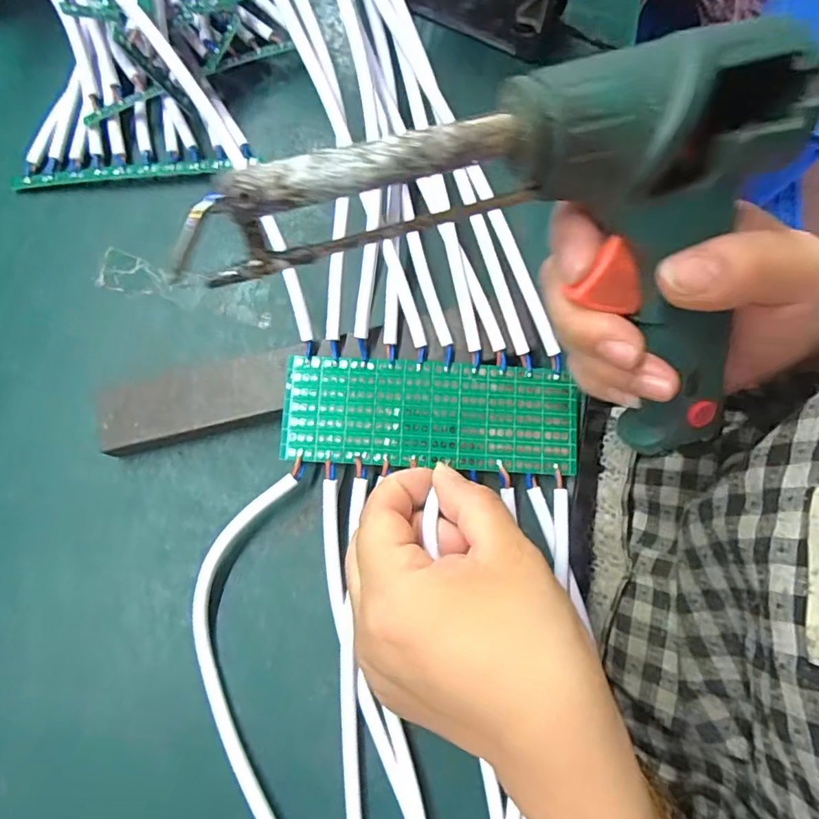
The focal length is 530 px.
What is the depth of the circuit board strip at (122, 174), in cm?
28.0
